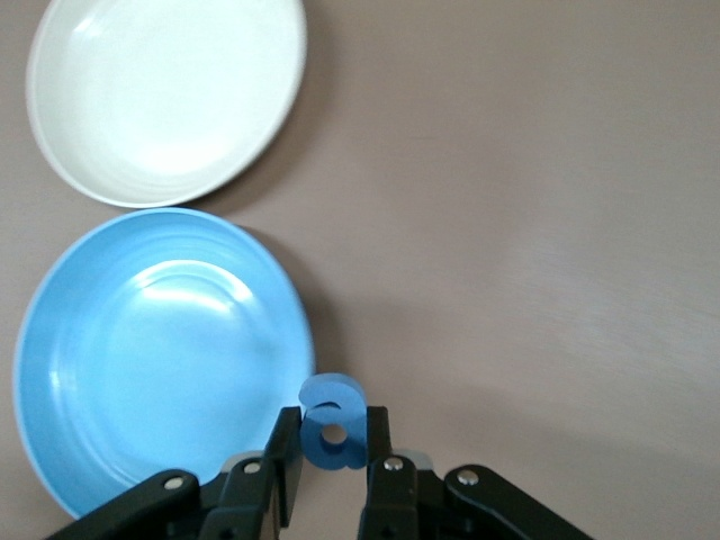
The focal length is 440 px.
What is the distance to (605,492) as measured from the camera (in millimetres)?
226

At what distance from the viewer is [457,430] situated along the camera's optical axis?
9.58 inches

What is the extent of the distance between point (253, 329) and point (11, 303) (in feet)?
0.640

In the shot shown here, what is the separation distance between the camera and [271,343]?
260mm

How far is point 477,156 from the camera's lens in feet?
0.841

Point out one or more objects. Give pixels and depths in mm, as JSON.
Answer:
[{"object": "medium blue letter", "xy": [332, 433], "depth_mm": 158}]

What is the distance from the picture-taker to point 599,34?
0.251 metres

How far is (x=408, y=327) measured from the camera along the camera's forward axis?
9.99 inches

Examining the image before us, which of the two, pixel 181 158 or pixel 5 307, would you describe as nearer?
pixel 181 158

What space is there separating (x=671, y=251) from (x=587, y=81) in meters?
0.107

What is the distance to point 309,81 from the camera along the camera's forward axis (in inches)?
11.14

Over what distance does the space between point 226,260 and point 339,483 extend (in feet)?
0.490

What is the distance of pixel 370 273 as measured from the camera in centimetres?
26.1

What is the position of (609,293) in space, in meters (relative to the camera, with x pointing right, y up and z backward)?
(0.134, -0.012, -0.236)

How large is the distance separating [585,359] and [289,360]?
16.4cm

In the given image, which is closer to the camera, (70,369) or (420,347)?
(420,347)

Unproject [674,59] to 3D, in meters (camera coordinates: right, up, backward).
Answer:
(0.174, 0.119, -0.241)

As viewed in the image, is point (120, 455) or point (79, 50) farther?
point (79, 50)
